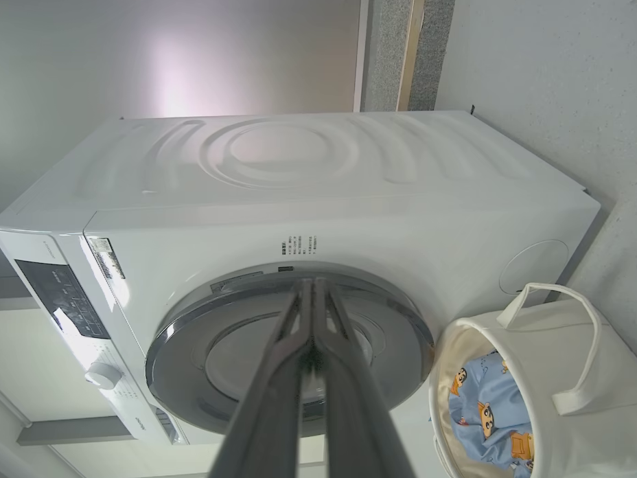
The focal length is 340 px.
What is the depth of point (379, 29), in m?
1.08
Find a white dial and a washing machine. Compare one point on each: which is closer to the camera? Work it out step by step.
White dial: pixel (101, 373), depth ~ 57.9 cm
Washing machine: pixel (162, 236), depth ~ 42.5 cm
Depths: 42.5 < 57.9
Closer to the camera: washing machine
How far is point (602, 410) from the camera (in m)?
0.38
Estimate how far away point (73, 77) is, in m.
1.13
